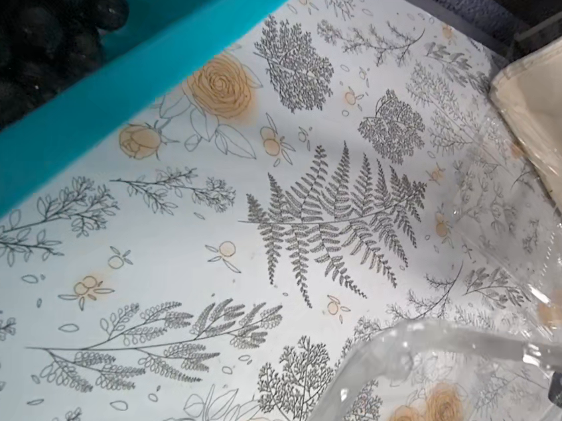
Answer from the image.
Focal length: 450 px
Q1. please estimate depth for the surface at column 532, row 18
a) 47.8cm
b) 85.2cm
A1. a

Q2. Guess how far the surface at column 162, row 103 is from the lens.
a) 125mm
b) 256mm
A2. b

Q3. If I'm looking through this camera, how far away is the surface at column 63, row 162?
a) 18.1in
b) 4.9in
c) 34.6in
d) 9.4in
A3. b

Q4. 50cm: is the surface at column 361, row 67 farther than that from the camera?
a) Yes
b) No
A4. b

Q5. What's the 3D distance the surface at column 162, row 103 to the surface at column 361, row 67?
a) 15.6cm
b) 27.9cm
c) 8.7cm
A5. a

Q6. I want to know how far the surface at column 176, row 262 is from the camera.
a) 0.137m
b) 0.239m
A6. b

